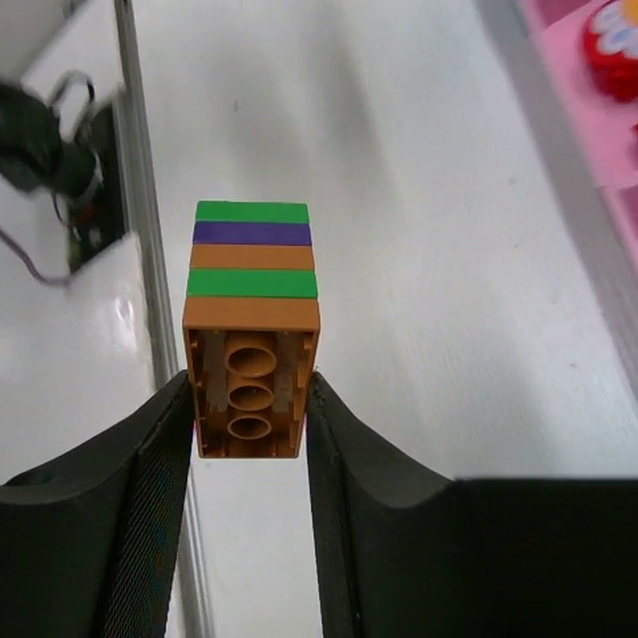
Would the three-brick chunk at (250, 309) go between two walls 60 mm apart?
Yep
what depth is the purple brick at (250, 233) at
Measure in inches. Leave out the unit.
5.4
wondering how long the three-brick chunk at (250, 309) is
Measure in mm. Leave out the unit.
76
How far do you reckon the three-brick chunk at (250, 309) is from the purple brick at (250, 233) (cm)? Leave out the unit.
2.6
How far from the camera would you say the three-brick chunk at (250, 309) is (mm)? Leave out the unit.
120
